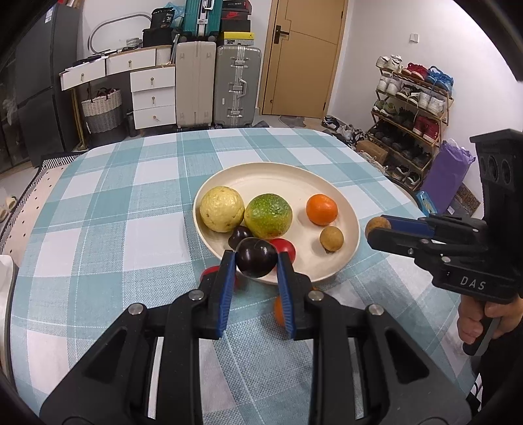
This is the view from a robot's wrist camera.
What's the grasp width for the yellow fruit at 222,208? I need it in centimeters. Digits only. 4.5
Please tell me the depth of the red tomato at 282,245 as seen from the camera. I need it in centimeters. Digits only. 18.1
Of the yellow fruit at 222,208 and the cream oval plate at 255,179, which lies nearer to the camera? yellow fruit
